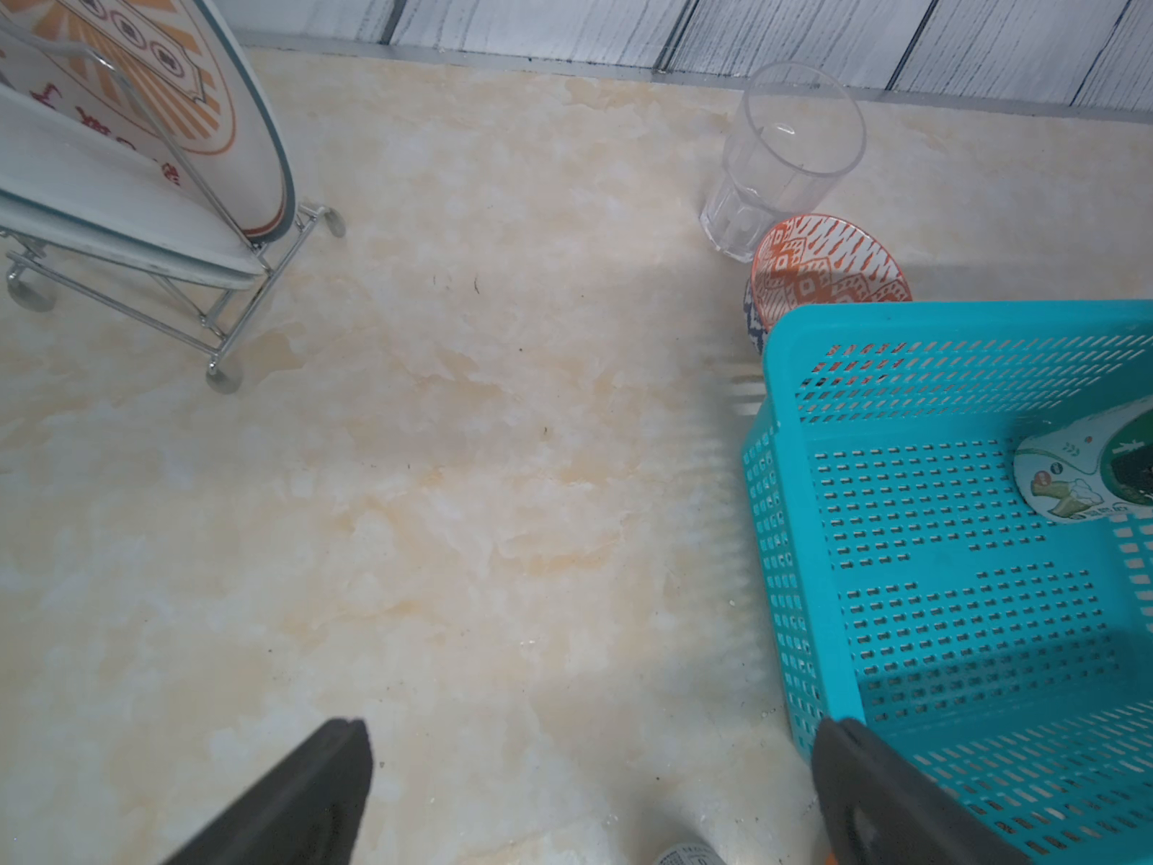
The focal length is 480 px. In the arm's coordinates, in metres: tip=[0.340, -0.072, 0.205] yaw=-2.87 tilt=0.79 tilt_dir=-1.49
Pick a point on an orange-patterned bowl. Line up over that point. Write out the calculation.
Orange-patterned bowl: pixel (817, 259)
Spot straight below the gripper: (512, 652)
Gap right in the picture ≈ 0.197 m
Gap up in the picture ≈ 0.238 m
Picture right, in the arm's axes = (cos(yaw), sin(yaw)) = (cos(-2.87), sin(-2.87)) = (-0.963, -0.268)
Picture up, in the arm's axes = (-sin(yaw), cos(yaw)) = (0.268, -0.963)
Move = gap right × picture right + gap up × picture up = 0.197 × (-0.963, -0.268) + 0.238 × (0.268, -0.963) = (-0.126, -0.282) m
New position = tip + move = (0.340, -0.072) + (-0.126, -0.282) = (0.214, -0.354) m
Length of the move = √((-0.126)² + (-0.282)²) = 0.309 m
Lined up already (within 0.02 m)? 0.309 ≥ 0.02, so no
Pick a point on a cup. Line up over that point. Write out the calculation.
Cup: pixel (769, 190)
Spot straight below the gripper: (512, 652)
Gap right in the picture ≈ 0.148 m
Gap up in the picture ≈ 0.260 m
Picture right, in the arm's axes = (cos(yaw), sin(yaw)) = (cos(-2.87), sin(-2.87)) = (-0.963, -0.268)
Picture up, in the arm's axes = (-sin(yaw), cos(yaw)) = (0.268, -0.963)
Move = gap right × picture right + gap up × picture up = 0.148 × (-0.963, -0.268) + 0.260 × (0.268, -0.963) = (-0.073, -0.290) m
New position = tip + move = (0.340, -0.072) + (-0.073, -0.290) = (0.267, -0.362) m
Length of the move = √((-0.073)² + (-0.290)²) = 0.299 m
Lined up already (within 0.02 m)? 0.299 ≥ 0.02, so no
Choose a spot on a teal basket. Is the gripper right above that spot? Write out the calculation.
Teal basket: pixel (1038, 653)
Spot straight below the gripper: (512, 652)
Gap right in the picture ≈ 0.363 m
Gap up in the picture ≈ -0.005 m
Picture right, in the arm's axes = (cos(yaw), sin(yaw)) = (cos(-2.87), sin(-2.87)) = (-0.963, -0.268)
Picture up, in the arm's axes = (-sin(yaw), cos(yaw)) = (0.268, -0.963)
Move = gap right × picture right + gap up × picture up = 0.363 × (-0.963, -0.268) + (-0.005) × (0.268, -0.963) = (-0.351, -0.092) m
New position = tip + move = (0.340, -0.072) + (-0.351, -0.092) = (-0.011, -0.164) m
Length of the move = √((-0.351)² + (-0.092)²) = 0.363 m
Lined up (within 0.02 m)? 0.363 ≥ 0.02, so no
